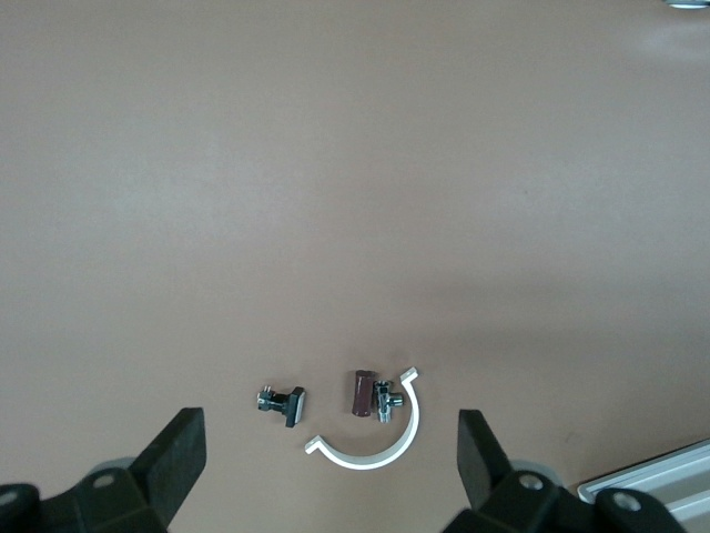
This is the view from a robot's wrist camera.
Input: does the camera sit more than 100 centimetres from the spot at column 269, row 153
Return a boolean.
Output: false
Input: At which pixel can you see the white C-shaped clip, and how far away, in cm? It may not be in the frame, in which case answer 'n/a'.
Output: column 386, row 456, 63.1 centimetres
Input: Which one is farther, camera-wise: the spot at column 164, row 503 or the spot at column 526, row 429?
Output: Probably the spot at column 526, row 429.
